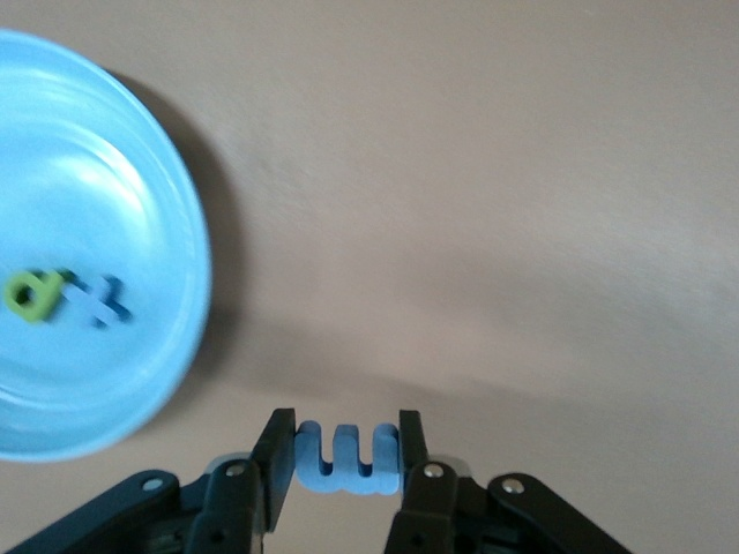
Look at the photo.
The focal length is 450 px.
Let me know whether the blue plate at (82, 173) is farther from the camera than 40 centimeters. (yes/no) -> no
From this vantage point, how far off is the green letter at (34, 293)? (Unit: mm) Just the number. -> 228
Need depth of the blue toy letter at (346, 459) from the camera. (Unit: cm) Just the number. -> 14.6
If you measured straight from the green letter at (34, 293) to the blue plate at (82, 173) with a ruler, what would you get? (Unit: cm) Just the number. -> 6.7
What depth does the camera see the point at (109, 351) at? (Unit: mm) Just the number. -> 230
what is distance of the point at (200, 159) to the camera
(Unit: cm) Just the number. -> 21.8
